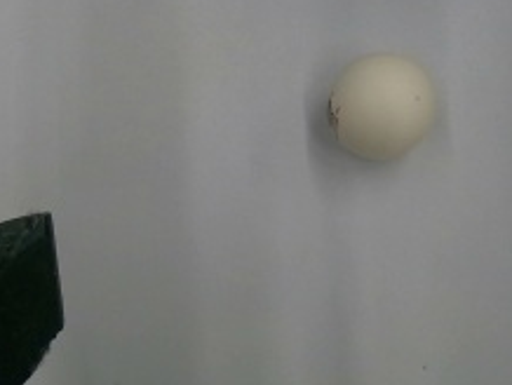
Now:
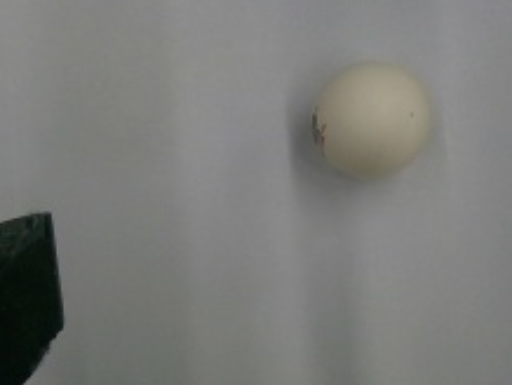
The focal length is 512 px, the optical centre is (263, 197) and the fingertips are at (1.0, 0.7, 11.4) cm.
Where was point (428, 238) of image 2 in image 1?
[434, 219]
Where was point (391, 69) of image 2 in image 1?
[399, 60]
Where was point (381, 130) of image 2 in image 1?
[390, 114]
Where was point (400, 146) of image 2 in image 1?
[407, 129]
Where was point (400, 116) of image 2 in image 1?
[407, 100]
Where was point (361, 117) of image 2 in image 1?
[372, 102]
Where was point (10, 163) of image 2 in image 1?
[39, 159]
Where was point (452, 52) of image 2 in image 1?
[458, 49]
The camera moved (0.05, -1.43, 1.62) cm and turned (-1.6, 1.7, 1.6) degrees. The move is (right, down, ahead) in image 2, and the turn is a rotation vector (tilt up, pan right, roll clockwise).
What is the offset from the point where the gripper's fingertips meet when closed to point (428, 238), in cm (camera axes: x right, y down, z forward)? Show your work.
Same point in image 1: (434, 219)
Lens distortion: small
With the camera's turn undone = (434, 219) rotated by (1.6, -1.7, -1.6) degrees = (418, 200)
Disparity in y = 200 - 238 = -38 px
Pixels from centre = 200 - 197 = 3 px
Depth = (focal length × move down - pixels from centre × move ahead) / disparity = (512 × (-1.43) - 3 × 1.62) / (-38) = (-732.16 - 4.86) / (-38) = -737.02 / (-38) = 19.4 cm
Right of the camera = (x - centre x) × depth / focal length = (428 - 263) × 19.4 / 512 = 6.3 cm
Down from the camera = (y - centre y) × depth / focal length = (238 - 197) × 19.4 / 512 = 1.6 cm
Offset = (right, down, depth) - fingertips = (6.3, 1.6, 19.4) - (1.0, 0.7, 11.4) = (5.3, 0.9, 8.0) cm
Would closing now pinch that exact spot? no
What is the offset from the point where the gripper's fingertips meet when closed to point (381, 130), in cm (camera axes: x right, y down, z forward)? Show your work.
Same point in image 1: (390, 114)
Lens distortion: small
With the camera's turn undone = (390, 114) rotated by (1.6, -1.7, -1.6) degrees = (372, 97)
Disparity in y = 97 - 130 = -33 px
Pixels from centre = 97 - 197 = -100 px
Depth = (focal length × move down - pixels from centre × move ahead) / disparity = (512 × (-1.43) - (-100) × 1.62) / (-33) = (-732.16 - (-162)) / (-33) = -570.16 / (-33) = 17.3 cm
Right of the camera = (x - centre x) × depth / focal length = (381 - 263) × 17.3 / 512 = 4.0 cm
Down from the camera = (y - centre y) × depth / focal length = (130 - 197) × 17.3 / 512 = -2.3 cm
Offset = (right, down, depth) - fingertips = (4.0, -2.3, 17.3) - (1.0, 0.7, 11.4) = (3.0, -3.0, 5.9) cm
Would closing now pinch that exact spot? no
